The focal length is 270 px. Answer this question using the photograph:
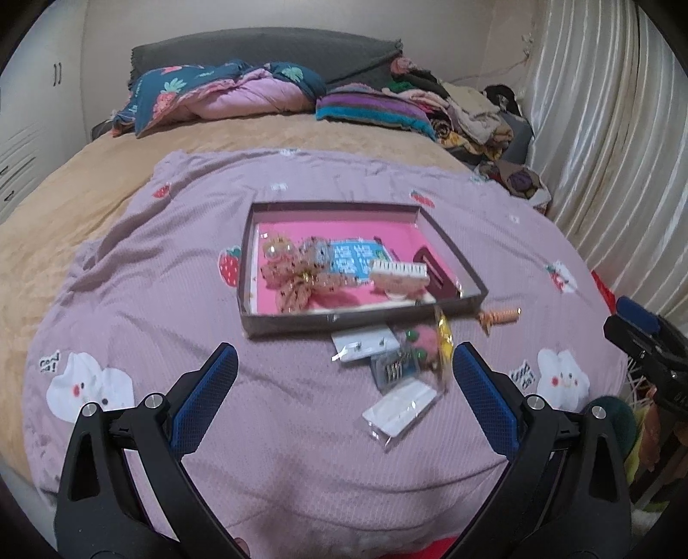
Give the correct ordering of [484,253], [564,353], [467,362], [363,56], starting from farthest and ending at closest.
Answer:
[363,56] > [484,253] > [564,353] > [467,362]

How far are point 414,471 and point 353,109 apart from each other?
130.1cm

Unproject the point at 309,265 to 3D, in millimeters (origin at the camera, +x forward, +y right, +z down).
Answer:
(309, -40, -9)

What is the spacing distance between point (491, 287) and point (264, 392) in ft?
1.164

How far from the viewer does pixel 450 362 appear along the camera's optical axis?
0.238 metres

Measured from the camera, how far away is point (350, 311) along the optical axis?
0.860 ft

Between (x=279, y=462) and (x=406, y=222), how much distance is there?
431 mm

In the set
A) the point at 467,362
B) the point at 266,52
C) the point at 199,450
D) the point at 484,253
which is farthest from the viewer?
the point at 266,52

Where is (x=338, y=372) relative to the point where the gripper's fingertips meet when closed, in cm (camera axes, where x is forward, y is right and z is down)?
(11.9, -0.5, 6.2)

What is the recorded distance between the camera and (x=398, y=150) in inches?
33.87

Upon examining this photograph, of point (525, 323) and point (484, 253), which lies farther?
point (484, 253)

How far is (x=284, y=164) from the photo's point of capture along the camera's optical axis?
587mm

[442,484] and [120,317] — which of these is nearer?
[442,484]

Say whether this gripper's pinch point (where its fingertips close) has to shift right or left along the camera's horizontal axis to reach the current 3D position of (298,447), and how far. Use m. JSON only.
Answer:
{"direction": "left", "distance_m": 0.038}

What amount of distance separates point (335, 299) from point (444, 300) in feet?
0.422

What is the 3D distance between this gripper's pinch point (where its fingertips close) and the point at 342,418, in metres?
0.128

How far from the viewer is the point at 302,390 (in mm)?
228

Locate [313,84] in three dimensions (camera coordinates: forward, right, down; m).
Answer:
(1.083, -0.154, -0.956)

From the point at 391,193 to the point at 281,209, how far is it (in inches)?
10.15

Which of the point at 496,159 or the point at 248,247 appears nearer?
the point at 248,247

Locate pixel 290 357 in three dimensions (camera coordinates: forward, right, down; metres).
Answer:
(0.251, -0.053, 0.083)

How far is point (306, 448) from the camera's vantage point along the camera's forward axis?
0.188 m

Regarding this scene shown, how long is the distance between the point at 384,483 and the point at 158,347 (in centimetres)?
25.9

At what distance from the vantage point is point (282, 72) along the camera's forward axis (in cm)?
100.8

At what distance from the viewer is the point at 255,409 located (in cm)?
20.6

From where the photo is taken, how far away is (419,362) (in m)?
0.248

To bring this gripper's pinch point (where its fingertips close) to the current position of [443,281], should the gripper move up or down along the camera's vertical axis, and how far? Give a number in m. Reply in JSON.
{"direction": "up", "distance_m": 0.024}
